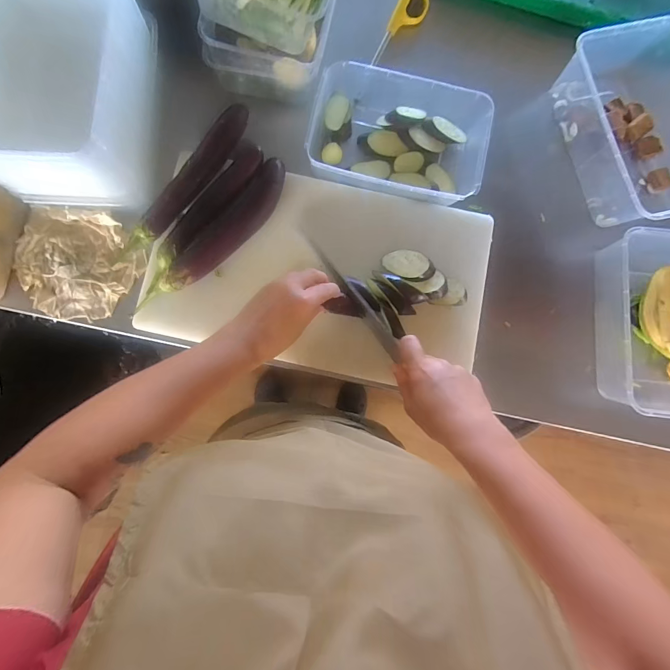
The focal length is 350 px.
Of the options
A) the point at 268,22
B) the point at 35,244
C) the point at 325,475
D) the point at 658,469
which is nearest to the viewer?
the point at 325,475

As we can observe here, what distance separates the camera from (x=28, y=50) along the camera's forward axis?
0.342 m

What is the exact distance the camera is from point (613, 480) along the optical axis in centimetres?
155.6

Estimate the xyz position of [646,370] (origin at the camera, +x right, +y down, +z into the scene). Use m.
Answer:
(0.423, 0.042, 0.538)

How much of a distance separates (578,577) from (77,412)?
40.8 centimetres

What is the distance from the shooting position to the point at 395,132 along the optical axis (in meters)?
0.478

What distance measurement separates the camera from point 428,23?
0.520 metres

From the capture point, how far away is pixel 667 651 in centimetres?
26.4

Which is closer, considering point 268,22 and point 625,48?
point 268,22

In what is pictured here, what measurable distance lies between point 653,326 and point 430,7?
0.551 m

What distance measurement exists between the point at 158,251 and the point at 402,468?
0.363 m

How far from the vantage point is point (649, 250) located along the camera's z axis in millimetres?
539

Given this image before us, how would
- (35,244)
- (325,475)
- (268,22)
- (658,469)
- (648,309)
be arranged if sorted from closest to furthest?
(325,475) < (268,22) < (35,244) < (648,309) < (658,469)

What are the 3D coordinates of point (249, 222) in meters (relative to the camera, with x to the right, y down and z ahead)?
(-0.114, -0.150, 0.441)

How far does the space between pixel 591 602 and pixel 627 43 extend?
0.688 metres

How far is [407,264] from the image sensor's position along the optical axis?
45.2cm

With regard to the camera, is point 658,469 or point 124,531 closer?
point 124,531

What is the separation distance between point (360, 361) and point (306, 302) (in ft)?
0.450

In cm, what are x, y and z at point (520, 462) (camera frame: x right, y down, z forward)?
(15.8, 10.7, 33.9)

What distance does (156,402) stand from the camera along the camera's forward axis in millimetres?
300

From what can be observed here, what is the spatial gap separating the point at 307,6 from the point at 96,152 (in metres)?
0.280

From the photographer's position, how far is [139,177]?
1.254 ft

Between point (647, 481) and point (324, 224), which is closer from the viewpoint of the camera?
point (324, 224)
